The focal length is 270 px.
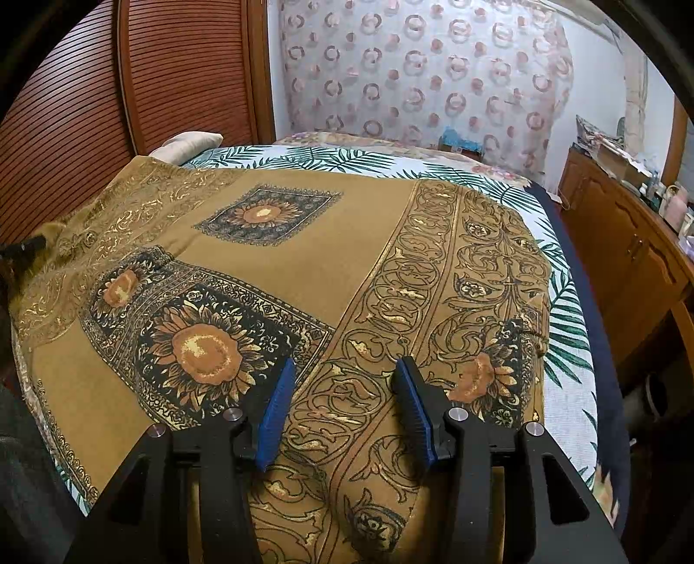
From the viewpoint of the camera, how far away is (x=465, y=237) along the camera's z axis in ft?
0.58

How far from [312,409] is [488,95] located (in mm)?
2132

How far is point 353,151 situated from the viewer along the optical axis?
0.33 meters

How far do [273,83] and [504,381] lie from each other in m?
2.48

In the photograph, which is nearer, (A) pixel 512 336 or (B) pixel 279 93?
(A) pixel 512 336

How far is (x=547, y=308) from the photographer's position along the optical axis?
12.7 cm

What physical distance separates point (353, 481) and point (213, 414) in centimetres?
6.1

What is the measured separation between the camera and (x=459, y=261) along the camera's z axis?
15.9 centimetres

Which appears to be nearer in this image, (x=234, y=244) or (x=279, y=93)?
(x=234, y=244)

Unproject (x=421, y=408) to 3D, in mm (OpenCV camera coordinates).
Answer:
(25, 37, 80)

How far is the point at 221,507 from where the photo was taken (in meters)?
0.04

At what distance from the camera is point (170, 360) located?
4.09 inches

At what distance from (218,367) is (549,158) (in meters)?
2.30

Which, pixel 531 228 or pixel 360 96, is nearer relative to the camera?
pixel 531 228

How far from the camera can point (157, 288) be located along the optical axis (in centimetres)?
13.6

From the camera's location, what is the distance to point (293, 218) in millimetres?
196

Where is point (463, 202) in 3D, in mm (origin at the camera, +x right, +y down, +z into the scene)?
(102, -79, 204)

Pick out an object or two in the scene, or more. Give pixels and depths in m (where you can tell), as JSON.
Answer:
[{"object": "bed", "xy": [573, 391]}, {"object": "palm-leaf bedsheet", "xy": [303, 159], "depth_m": 0.314}, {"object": "mustard-brown patterned cloth", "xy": [347, 242], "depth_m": 0.171}]
